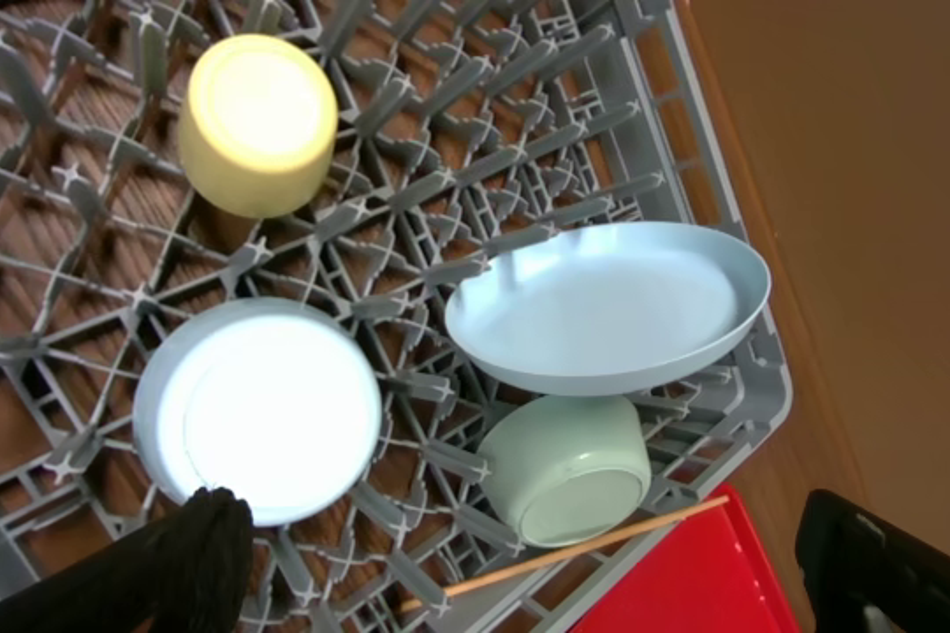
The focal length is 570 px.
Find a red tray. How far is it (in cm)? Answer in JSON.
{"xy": [702, 582], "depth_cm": 54.5}
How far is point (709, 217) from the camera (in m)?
0.450
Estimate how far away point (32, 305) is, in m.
0.289
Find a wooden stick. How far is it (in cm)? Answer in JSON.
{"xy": [658, 521], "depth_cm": 38.1}
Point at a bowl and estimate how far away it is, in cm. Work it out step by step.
Position in the image: (565, 484)
Endpoints: (482, 489), (644, 449)
Apparent size = √((644 − 482)² + (489 − 449)²) = 167 px
Physical size ≈ 10.2 cm
Distance = focal length × physical size / apparent size = 570 × 10.2 / 167 = 34.8 cm
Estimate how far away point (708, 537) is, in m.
0.550
